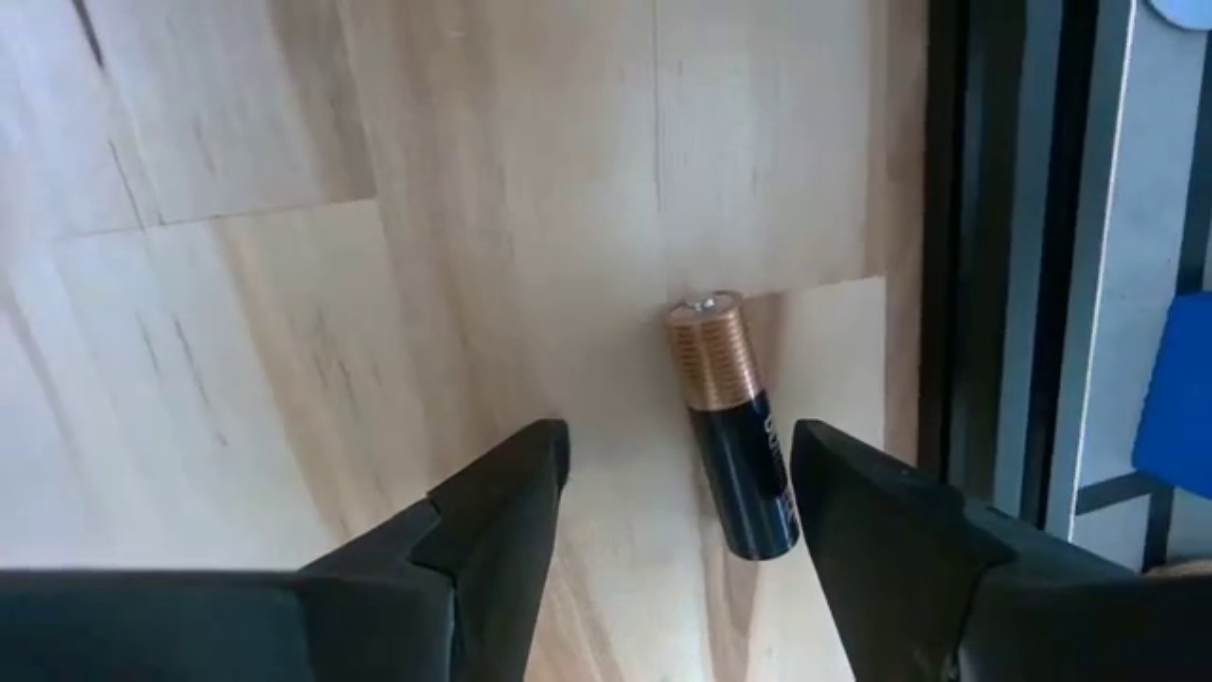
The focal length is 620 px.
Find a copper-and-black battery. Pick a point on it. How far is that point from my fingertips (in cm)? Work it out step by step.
Where the fingertips would meet: pixel (674, 448), depth ≈ 10.9 cm
Copper-and-black battery: pixel (731, 425), depth ≈ 10.3 cm
Ahead = object depth - fingertip depth = 10.3 - 10.9 = -0.6 cm
Right of the fingertips ≈ 0.9 cm
Down from the fingertips ≈ -0.5 cm
Distance = √(ahead² + right² + down²) = √((-0.6)² + 0.9² + (-0.5)²) = 1.2 cm
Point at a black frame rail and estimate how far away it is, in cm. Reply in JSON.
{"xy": [981, 285], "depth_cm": 11.4}
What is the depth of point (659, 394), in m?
0.11
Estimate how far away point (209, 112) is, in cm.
8.5
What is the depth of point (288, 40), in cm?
8.5
